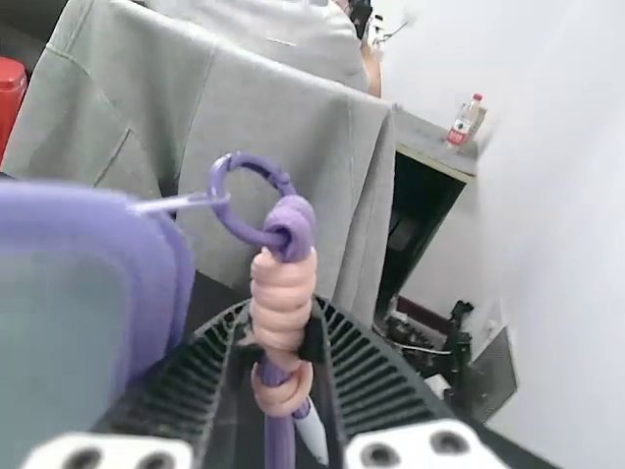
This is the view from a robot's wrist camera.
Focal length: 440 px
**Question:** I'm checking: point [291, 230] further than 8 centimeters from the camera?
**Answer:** Yes

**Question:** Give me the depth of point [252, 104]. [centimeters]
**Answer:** 60.8 centimeters

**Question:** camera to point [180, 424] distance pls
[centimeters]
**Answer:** 8.7 centimeters

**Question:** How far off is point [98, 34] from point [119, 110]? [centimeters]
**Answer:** 9.7 centimeters

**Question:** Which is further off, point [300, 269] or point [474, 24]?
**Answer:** Point [474, 24]

